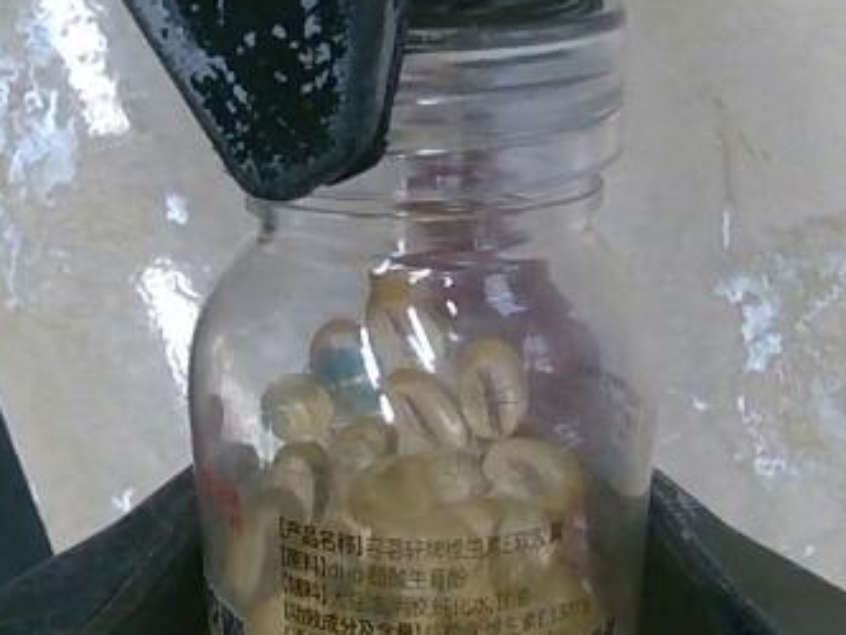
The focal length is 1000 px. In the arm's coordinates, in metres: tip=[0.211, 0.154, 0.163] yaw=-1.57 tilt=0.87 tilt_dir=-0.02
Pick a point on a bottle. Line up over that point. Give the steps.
Bottle: pixel (425, 384)
Spot straight below the gripper: (427, 468)
Offset right in the picture ≈ -0.001 m
Offset up in the picture ≈ 0.015 m
Picture right, in the arm's axes = (cos(yaw), sin(yaw)) = (cos(-1.57), sin(-1.57)) = (0.001, -1.000)
Picture up, in the arm's axes = (-sin(yaw), cos(yaw)) = (1.000, 0.001)
Move = offset right × picture right + offset up × picture up = -0.001 × (0.001, -1.000) + 0.015 × (1.000, 0.001) = (0.015, 0.001) m
Target = tip + move = (0.211, 0.154) + (0.015, 0.001) = (0.226, 0.155) m
Length of the move = √(0.015² + 0.001²) = 0.015 m
Lined up already (within 0.02 m)? 0.015 < 0.02, so yes
